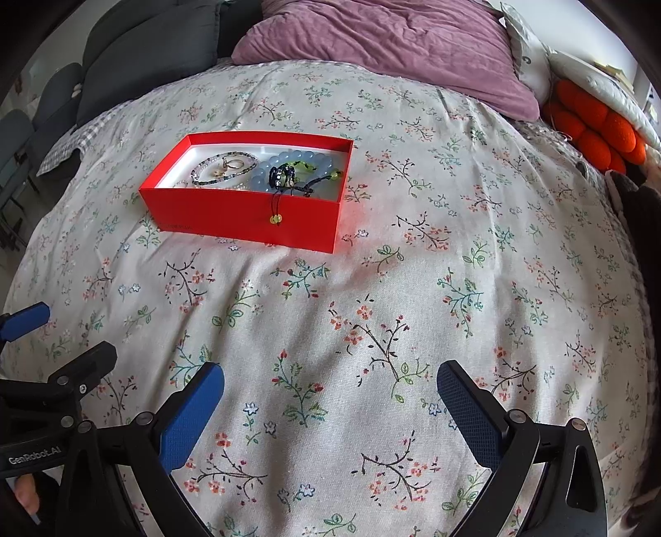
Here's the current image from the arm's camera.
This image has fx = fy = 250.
Operator: Find the depth of the surface at <402, 465>. I need it in m. Digits only.
Robot: 0.127
Operator: Let me know the depth of the surface at <138, 198>. I need it in m. Digits only.
Robot: 0.223
Operator: Judging from the image, how far is the surface at <138, 198> from the surface at <505, 221>? I need it in m. Digits only.
Robot: 0.429
Operator: Is the surface at <188, 436> out past 0.1 m from the camera? True or false?
Robot: False
Operator: I want to know how far the surface at <149, 126> is from the camera. I need it in m. Digits only.
Robot: 0.329
